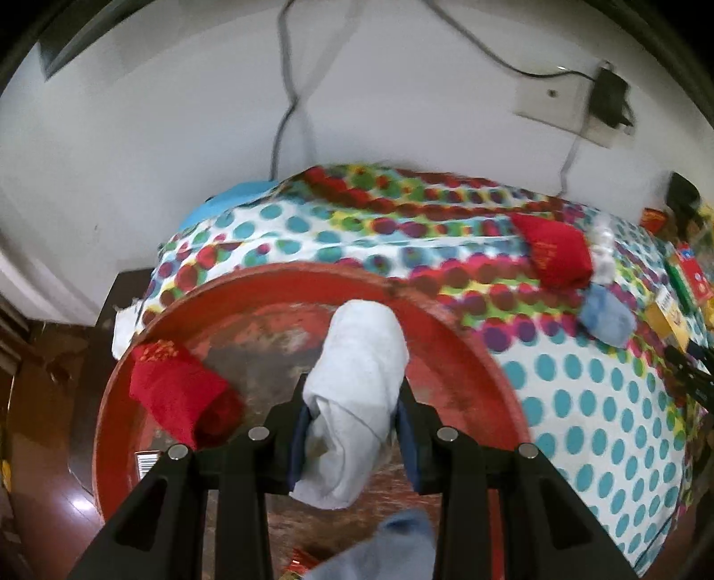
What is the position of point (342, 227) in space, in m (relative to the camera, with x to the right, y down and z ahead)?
(-0.010, -0.082, 0.274)

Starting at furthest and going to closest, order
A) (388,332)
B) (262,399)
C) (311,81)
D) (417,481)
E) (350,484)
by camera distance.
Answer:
(311,81)
(262,399)
(388,332)
(350,484)
(417,481)

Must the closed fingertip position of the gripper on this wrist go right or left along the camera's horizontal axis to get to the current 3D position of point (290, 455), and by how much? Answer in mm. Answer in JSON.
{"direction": "left", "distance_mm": 17}

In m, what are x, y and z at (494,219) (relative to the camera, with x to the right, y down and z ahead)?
(0.161, -0.100, 0.270)

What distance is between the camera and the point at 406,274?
0.787 feet

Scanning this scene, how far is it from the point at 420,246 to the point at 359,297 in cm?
8.9

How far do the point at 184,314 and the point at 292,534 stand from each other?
190 mm

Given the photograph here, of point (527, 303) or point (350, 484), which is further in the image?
point (527, 303)

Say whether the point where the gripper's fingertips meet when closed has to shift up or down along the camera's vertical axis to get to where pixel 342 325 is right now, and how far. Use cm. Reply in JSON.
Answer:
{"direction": "up", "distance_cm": 2.7}

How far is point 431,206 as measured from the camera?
0.956ft

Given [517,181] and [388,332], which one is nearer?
[388,332]

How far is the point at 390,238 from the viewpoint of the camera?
0.264m

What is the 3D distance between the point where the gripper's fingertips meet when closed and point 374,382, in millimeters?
34

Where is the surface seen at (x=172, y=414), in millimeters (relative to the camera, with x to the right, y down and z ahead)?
(-116, 69, 139)

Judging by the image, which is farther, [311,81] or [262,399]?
[311,81]

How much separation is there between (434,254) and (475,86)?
20.4cm

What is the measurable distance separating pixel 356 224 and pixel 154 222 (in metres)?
0.377

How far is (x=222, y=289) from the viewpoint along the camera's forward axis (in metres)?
0.207

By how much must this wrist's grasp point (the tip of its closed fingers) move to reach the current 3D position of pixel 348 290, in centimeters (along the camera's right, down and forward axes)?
(-0.2, -4.8, 7.4)

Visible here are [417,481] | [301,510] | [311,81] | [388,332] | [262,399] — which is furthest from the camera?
[311,81]

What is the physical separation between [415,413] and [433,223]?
0.764 feet

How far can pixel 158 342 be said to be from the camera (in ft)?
0.583

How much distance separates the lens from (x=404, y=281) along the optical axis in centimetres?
23.8

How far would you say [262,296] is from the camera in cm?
22.1

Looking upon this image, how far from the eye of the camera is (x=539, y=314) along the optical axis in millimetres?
212

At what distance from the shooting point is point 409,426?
0.080 metres

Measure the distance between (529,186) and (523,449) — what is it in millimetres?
379
